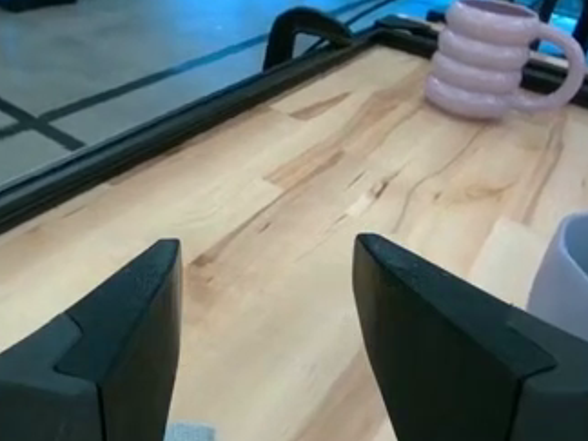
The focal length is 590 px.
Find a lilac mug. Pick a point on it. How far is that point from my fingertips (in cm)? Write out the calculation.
Where the fingertips would meet: at (265, 262), depth ~ 11.0 cm
Lilac mug: at (492, 28), depth ~ 54.5 cm
Forward = object depth - fingertip depth = 54.5 - 11.0 = 43.5 cm
Right of the fingertips ~ 25.2 cm
Down from the fingertips ~ -14.2 cm
Total distance = sqrt(forward**2 + right**2 + down**2) = sqrt(43.5**2 + 25.2**2 + (-14.2)**2) = 52.2 cm
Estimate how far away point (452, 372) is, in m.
0.07
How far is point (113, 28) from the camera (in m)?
3.27
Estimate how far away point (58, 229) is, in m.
0.35
